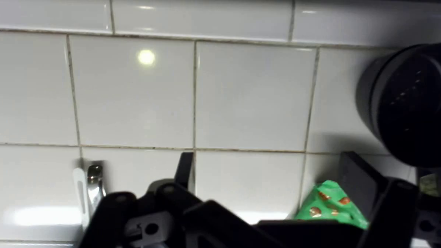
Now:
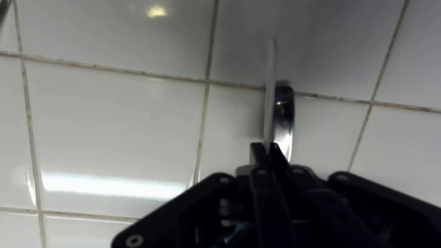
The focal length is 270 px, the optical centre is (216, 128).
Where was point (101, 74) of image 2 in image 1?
[12, 147]
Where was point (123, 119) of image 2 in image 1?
[30, 174]
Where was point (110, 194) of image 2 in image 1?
[30, 226]
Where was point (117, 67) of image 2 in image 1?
[21, 142]
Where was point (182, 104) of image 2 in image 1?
[67, 161]
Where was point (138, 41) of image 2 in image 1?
[31, 126]
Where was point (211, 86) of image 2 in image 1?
[83, 148]
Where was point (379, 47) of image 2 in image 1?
[186, 114]
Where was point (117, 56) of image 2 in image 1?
[19, 135]
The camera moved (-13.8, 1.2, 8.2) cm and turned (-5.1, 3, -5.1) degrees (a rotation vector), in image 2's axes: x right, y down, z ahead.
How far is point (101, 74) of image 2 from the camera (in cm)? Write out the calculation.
In image 1: (12, 147)
Lens distortion: small
With the camera's turn undone = (12, 147) rotated by (5.1, -3, 5.1) degrees = (-11, 104)
Shift in x = -11 − 101 = -112 px
Pixels from centre = -11 − 216 = -227 px
Depth = (focal length × move right − pixels from centre × move ahead) ÷ shift = (270 × (-13.8) − (-227) × 8.2) ÷ (-112) = (-3726 − (-1861.4)) ÷ (-112) = -1864.6 ÷ (-112) = 16.6 cm
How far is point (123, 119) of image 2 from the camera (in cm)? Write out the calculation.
In image 1: (30, 174)
Lens distortion: small
With the camera's turn undone = (30, 174) rotated by (5.1, -3, 5.1) degrees = (8, 133)
Shift in x = 8 − 123 = -115 px
Pixels from centre = 8 − 216 = -208 px
Depth = (focal length × move right − pixels from centre × move ahead) ÷ shift = (270 × (-13.8) − (-208) × 8.2) ÷ (-115) = (-3726 − (-1705.6)) ÷ (-115) = -2020.4 ÷ (-115) = 17.6 cm
